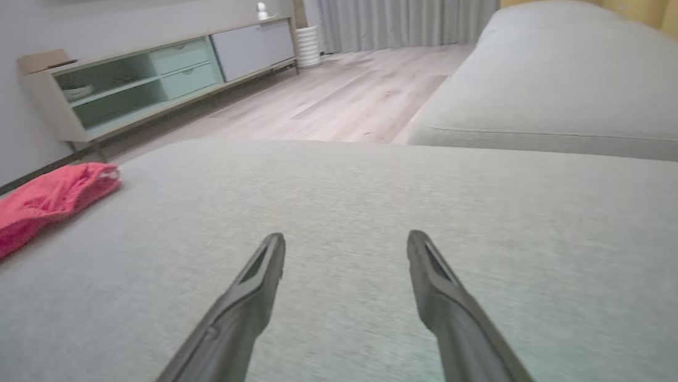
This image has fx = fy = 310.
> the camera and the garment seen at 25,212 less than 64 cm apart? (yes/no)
yes
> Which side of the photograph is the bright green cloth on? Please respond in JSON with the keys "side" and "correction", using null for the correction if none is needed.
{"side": "left", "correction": "The cloth is pinkish red, not bright green."}
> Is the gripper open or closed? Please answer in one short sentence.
The gripper is open.
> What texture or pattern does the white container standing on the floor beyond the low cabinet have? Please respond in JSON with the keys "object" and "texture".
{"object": "white container", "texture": "horizontal ridges"}
